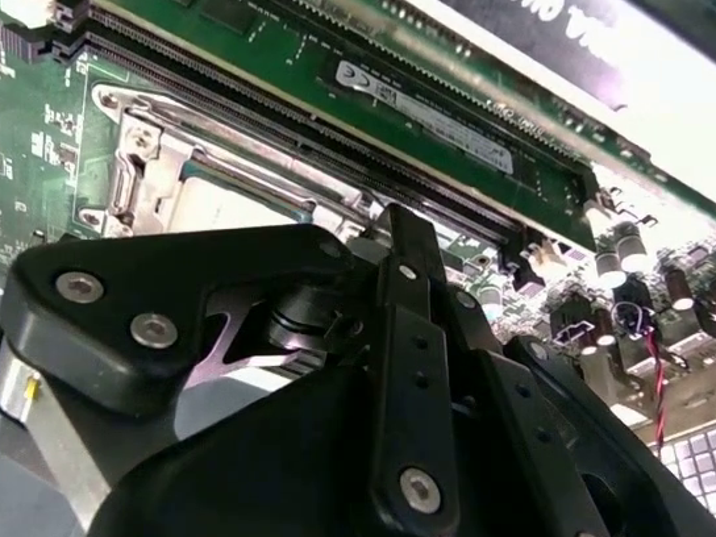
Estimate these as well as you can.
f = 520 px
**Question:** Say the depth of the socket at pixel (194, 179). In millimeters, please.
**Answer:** 160 mm.

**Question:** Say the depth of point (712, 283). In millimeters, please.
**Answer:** 172 mm.

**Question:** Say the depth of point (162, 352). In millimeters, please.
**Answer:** 73 mm.

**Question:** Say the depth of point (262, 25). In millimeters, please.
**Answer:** 113 mm.

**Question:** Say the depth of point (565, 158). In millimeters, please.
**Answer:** 143 mm.

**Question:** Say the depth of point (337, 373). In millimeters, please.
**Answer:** 88 mm.

